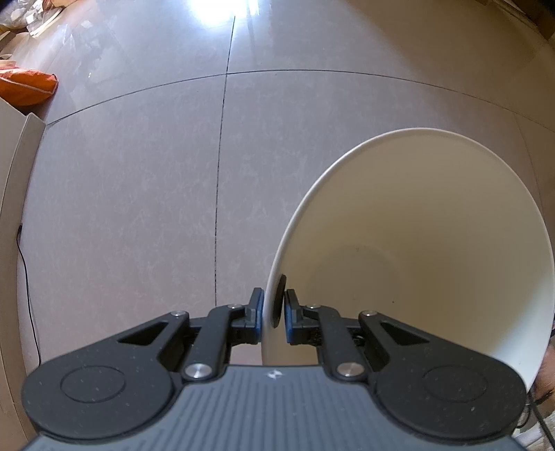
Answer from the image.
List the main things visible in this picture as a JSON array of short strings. ["black two-fingered gripper", "large off-white round bowl or dish", "grey surface with thin dark lines", "orange object at the left edge", "thin dark cord on the left", "part of a person at the right edge"]
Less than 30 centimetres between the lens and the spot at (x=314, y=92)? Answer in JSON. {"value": false}
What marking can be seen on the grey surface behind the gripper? Thin dark lines cross it, dividing it up like the joints between large tiles.
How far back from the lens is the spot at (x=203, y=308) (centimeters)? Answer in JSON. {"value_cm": 37.0}
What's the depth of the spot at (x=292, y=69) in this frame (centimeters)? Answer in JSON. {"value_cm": 43.8}
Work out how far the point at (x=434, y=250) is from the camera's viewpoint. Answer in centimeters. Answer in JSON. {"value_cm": 20.4}
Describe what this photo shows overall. A black two-fingered gripper reaches in from the bottom of the view, with its fingertips at the rim of a large, plain off-white round object that looks like a bowl or dish. The surface behind it is smooth and grey with thin dark lines across it. A bit of something orange shows at the left edge, and part of a person's skin is visible at the right edge.
